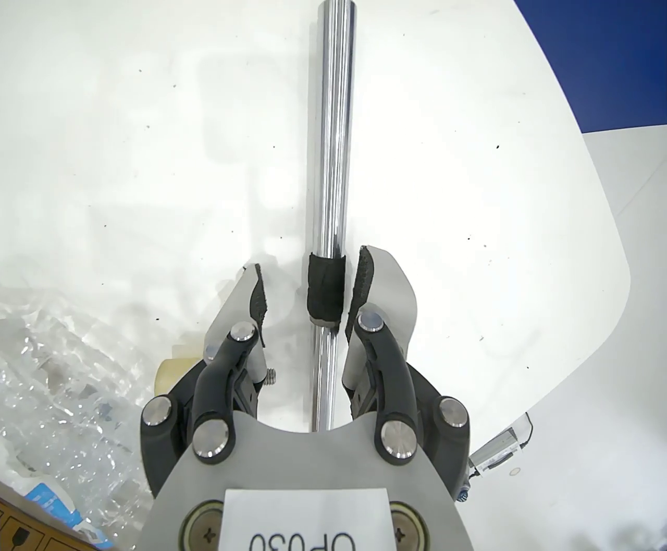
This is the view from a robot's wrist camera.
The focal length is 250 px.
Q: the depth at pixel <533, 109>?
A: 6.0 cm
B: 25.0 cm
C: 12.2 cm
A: C
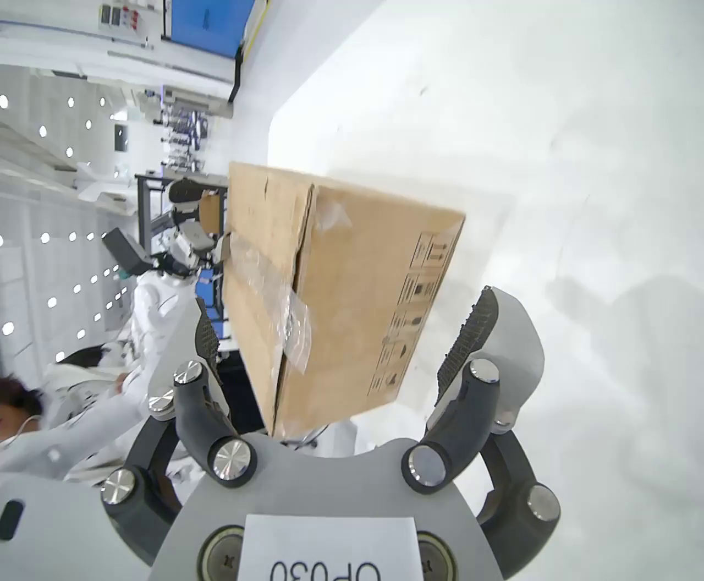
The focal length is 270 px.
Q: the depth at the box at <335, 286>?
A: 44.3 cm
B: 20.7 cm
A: B
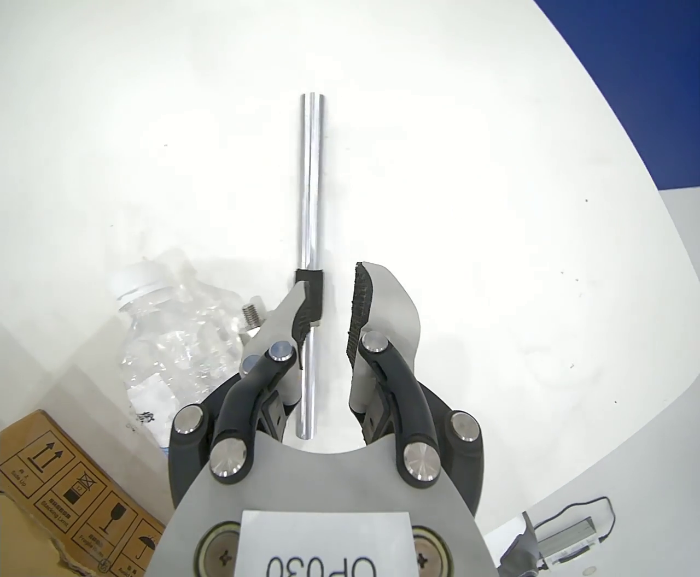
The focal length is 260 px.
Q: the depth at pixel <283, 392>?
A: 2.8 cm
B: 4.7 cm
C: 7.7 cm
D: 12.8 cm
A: C
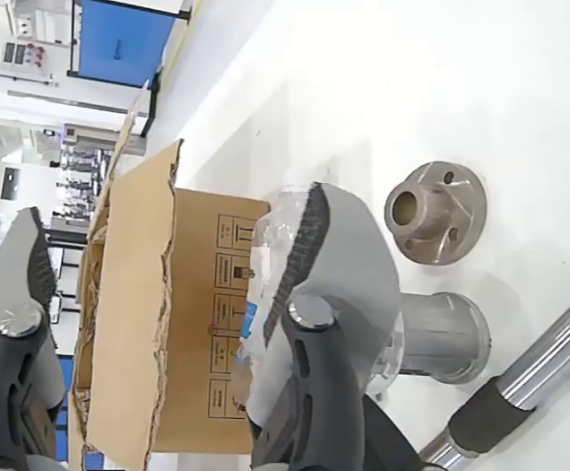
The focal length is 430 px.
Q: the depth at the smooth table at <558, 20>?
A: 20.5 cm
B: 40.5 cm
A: A
